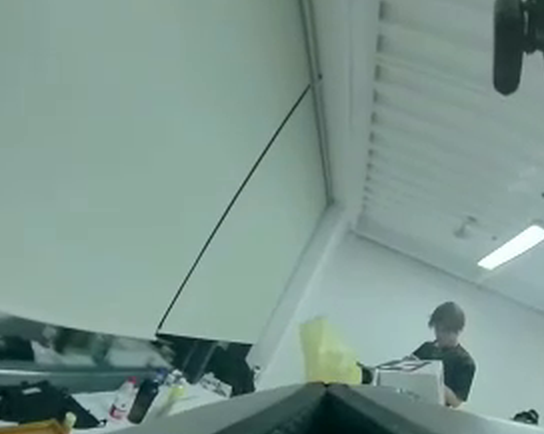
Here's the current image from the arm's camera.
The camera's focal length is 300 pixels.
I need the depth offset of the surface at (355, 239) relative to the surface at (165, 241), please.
2.67m
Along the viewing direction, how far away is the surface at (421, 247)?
3.64m
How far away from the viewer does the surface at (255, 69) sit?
1.37m
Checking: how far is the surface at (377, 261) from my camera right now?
3.77m
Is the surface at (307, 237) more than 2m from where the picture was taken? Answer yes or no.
yes
